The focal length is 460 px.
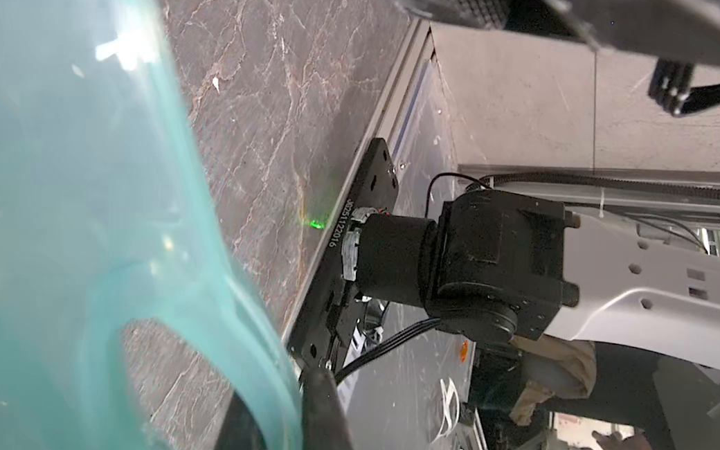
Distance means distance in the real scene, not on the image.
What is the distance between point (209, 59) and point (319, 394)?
0.181m

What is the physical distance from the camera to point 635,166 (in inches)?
25.04

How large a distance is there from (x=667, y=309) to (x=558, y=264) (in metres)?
0.054

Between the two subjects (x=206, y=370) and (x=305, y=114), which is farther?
(x=305, y=114)

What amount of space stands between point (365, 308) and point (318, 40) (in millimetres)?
212

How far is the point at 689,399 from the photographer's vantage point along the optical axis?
0.779m

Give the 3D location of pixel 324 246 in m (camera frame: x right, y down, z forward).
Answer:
(-0.029, 0.013, 0.357)

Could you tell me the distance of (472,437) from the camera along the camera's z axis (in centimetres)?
78.5

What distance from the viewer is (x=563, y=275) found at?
0.299 meters

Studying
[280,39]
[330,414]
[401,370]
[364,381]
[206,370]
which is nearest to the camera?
[330,414]

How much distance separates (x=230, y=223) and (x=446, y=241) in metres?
0.153

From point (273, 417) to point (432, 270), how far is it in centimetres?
26.6

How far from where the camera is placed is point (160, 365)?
0.215 m

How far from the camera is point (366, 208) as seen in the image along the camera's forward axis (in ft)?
1.252

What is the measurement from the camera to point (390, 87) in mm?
457

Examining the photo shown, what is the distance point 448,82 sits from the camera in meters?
0.615

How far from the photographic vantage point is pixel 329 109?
344mm

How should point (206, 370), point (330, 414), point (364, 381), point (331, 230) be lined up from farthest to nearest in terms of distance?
point (364, 381) > point (331, 230) > point (206, 370) > point (330, 414)

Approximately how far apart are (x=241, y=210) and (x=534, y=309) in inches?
6.99

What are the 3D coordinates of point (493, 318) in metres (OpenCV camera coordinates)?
(0.076, 0.049, 0.306)

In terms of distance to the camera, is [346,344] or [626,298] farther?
[346,344]

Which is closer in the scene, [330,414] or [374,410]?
[330,414]

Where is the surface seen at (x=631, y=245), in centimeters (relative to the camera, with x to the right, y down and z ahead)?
(15.4, 0.7, 30.5)
